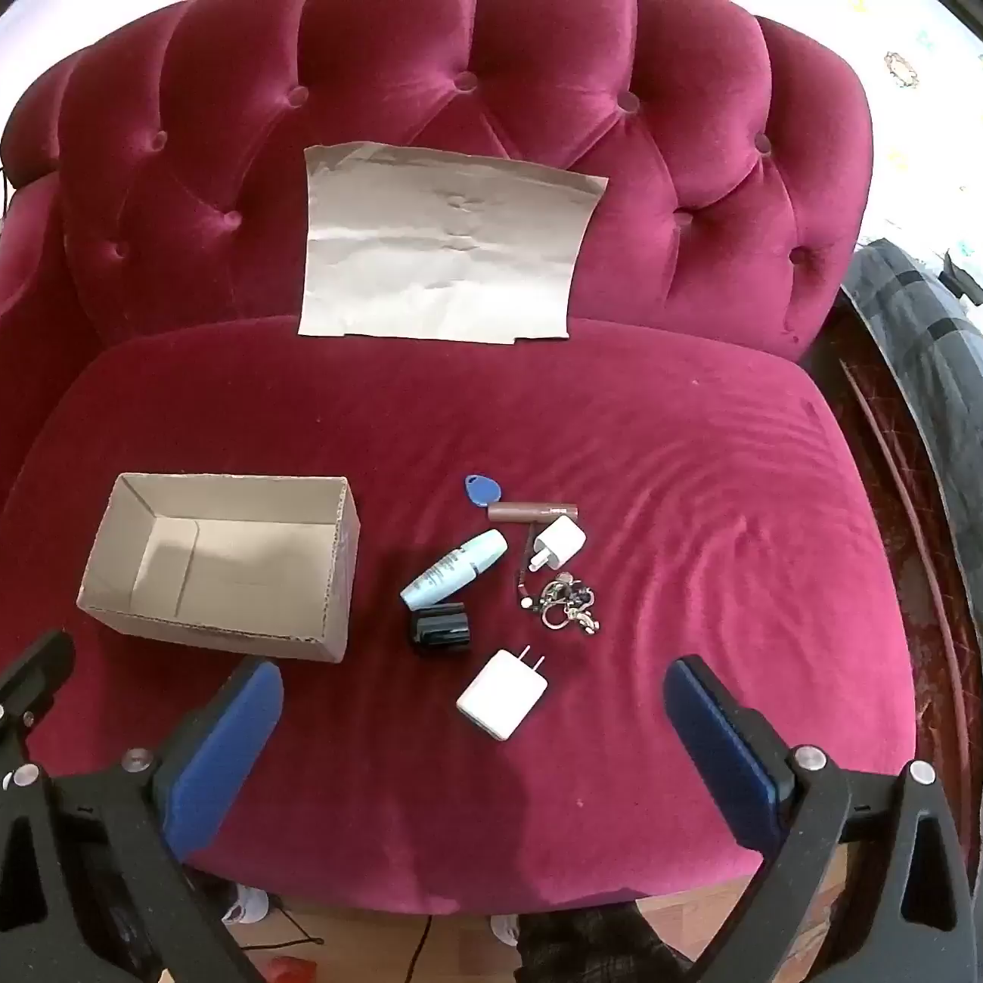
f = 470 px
From the lens, the pale blue tube is about 341 mm away.
Measured in 3D, the distance from the brown stick near (x=532, y=513) to the black block near (x=441, y=630) is 125 mm.
distance from the large white charger near (x=504, y=694) to the small white plug near (x=559, y=547) is roughly 119 mm
Side to side, the width of the black block is about 42 mm.
The actual distance between the pale blue tube near (x=455, y=569) and the cardboard box near (x=221, y=564) is close to 199 mm.
